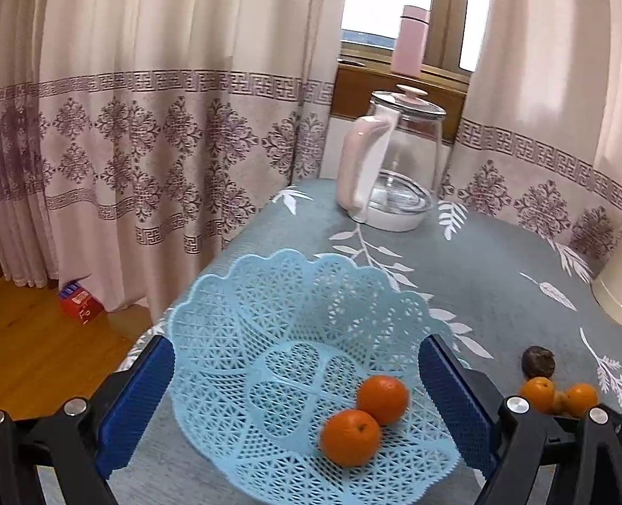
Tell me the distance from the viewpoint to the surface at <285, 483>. roughly 6.0 in
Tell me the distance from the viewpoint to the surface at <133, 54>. roughly 21.4 in
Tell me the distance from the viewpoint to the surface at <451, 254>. roughly 17.0 in
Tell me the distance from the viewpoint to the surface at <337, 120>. roughly 25.8 in
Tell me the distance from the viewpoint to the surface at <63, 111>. roughly 29.1 in
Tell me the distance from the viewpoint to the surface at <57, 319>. roughly 39.2 in
